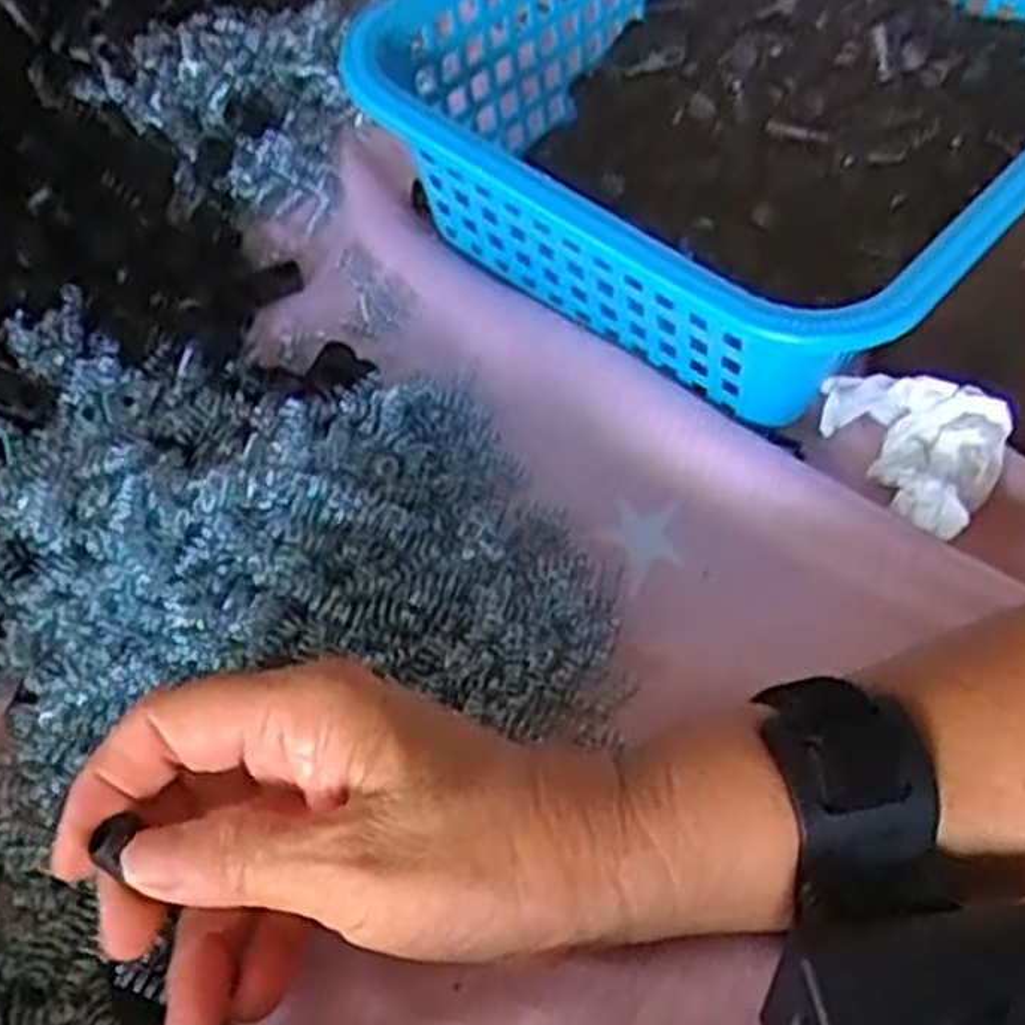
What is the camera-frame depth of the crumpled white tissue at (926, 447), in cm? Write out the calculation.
Opposite edges: (817, 429), (1013, 429)
True span across the view ≈ 6.5 cm
Apparent span = 1013 − 817 = 196 px
Focal length ≈ 1130 px
Depth = focal length × true span / apparent span = 1130 × 6.5 / 196 = 37.5 cm
